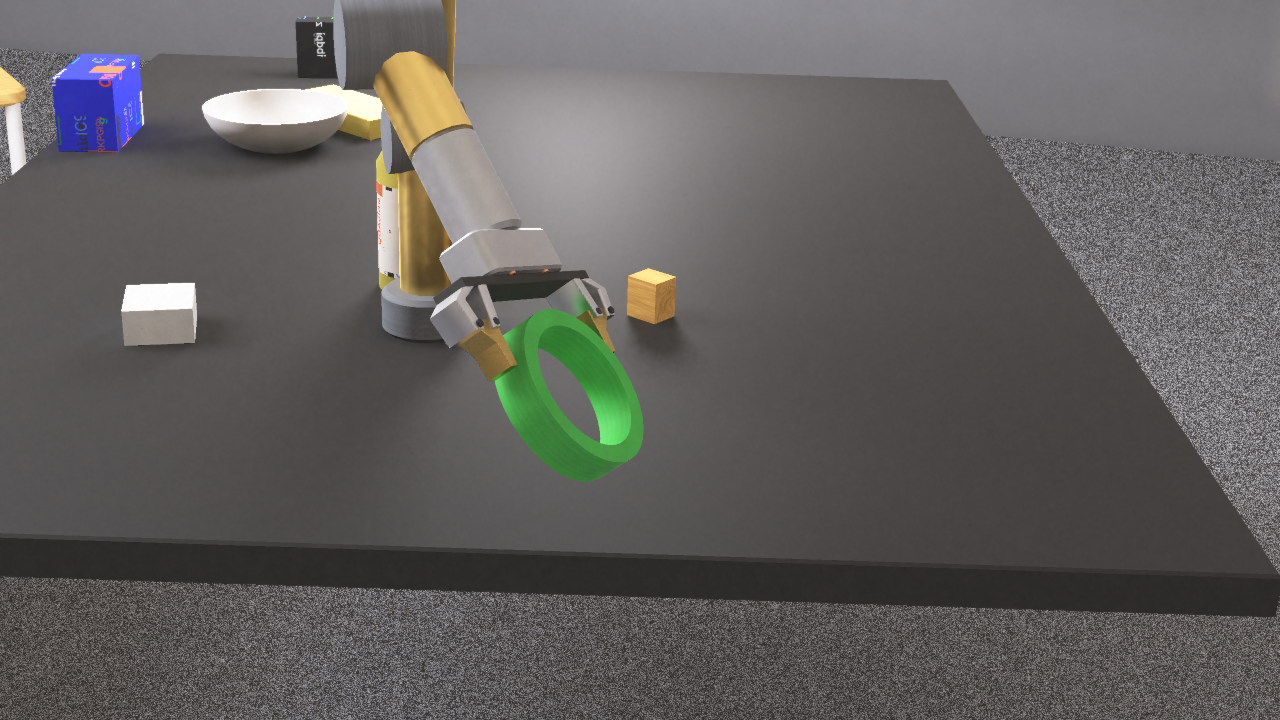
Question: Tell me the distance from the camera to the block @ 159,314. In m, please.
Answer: 1.3 m

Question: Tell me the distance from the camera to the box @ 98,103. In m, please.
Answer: 1.8 m

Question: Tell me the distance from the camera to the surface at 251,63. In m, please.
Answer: 2.2 m

